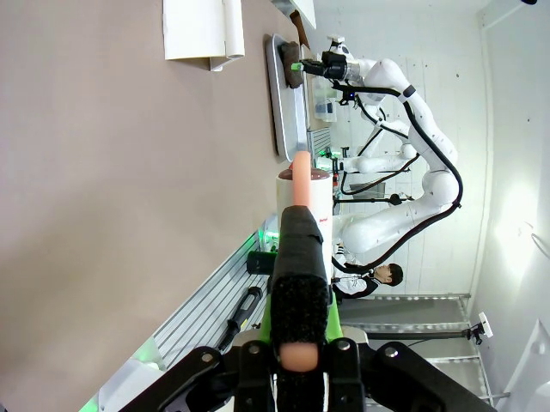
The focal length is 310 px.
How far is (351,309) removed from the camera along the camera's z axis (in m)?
4.201

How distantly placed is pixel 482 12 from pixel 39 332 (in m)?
4.494

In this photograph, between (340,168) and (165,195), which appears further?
(340,168)

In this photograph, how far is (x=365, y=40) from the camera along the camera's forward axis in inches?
131.73

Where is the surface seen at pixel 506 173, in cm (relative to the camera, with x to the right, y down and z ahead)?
(250.1, -39.9, 271.2)

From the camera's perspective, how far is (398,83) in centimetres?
85.8

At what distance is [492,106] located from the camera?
2930mm

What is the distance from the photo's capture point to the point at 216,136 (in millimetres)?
514

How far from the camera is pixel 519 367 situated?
1.911m

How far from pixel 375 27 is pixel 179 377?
4112 millimetres

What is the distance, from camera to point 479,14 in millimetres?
2689

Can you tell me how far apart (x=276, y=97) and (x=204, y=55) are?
0.402m

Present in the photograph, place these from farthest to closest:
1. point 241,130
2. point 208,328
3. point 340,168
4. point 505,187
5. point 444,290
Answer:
point 444,290, point 505,187, point 340,168, point 208,328, point 241,130

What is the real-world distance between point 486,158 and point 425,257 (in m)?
1.563

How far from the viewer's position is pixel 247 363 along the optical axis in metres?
0.093

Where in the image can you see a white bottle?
(322, 223)

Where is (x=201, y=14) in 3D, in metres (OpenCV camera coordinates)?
(-0.103, -0.274, 0.366)

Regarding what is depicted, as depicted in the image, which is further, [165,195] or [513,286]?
[513,286]
